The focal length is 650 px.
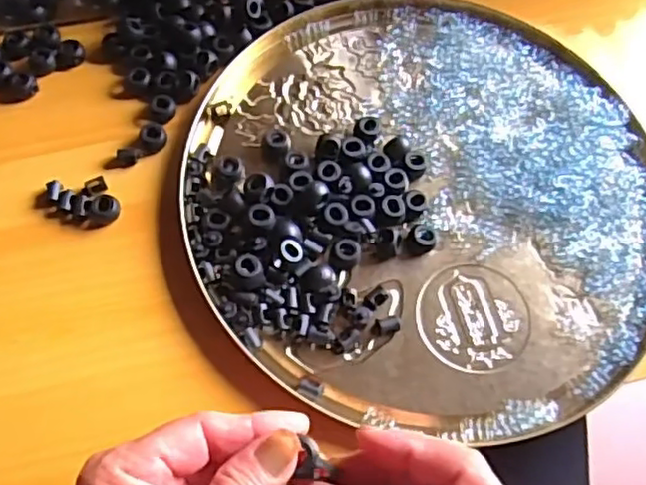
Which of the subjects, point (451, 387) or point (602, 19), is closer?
point (451, 387)

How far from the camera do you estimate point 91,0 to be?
1.423ft

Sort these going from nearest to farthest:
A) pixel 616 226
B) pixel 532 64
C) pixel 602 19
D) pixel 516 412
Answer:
pixel 516 412 < pixel 616 226 < pixel 532 64 < pixel 602 19

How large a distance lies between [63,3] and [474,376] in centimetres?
35.8

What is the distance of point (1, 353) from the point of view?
35.5cm

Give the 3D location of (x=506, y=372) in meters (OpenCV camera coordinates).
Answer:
(0.101, 0.072, 0.371)

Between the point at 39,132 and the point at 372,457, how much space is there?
29.4cm

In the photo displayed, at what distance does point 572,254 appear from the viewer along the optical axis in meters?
0.401

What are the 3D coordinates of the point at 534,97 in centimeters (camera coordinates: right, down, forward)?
(14.1, -9.7, 44.0)

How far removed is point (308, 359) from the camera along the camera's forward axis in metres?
0.369

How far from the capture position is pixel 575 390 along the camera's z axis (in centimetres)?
37.6

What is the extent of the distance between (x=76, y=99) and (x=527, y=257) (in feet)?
1.002

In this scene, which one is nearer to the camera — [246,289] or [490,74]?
[246,289]

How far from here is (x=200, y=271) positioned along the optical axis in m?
0.373

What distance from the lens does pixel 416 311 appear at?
1.262 ft

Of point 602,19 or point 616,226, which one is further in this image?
point 602,19

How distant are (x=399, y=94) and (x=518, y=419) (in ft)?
0.704

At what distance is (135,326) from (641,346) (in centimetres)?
28.6

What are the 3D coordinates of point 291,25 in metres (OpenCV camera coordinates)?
(-0.022, -0.152, 0.452)

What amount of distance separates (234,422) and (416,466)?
0.251ft

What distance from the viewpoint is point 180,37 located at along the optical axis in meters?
0.431

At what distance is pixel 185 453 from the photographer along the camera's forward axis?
269 millimetres

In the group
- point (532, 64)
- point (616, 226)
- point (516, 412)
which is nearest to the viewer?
point (516, 412)
